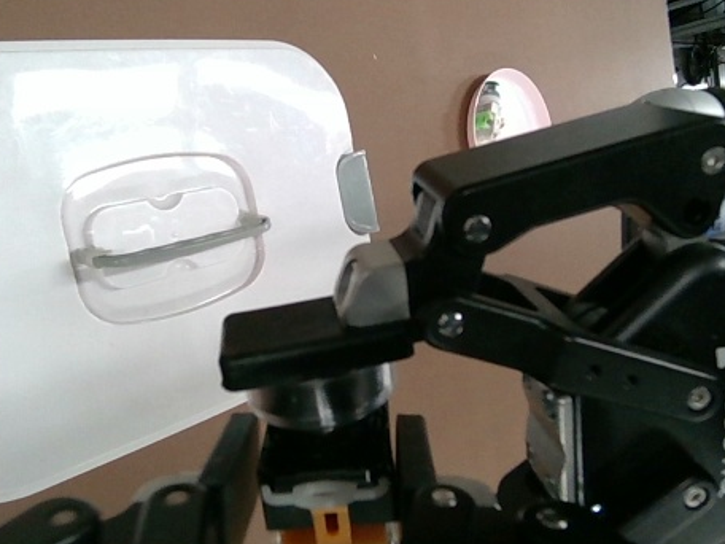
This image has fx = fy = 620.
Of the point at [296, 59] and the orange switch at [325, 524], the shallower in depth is the orange switch at [325, 524].
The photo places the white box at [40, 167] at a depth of 32.8 centimeters.
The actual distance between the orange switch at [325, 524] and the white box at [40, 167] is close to 27.8 centimeters.
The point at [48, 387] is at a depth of 33.3 centimeters.
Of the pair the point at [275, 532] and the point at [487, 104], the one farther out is the point at [487, 104].
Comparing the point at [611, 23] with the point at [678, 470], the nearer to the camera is the point at [678, 470].
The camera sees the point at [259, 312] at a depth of 13.3 centimeters.
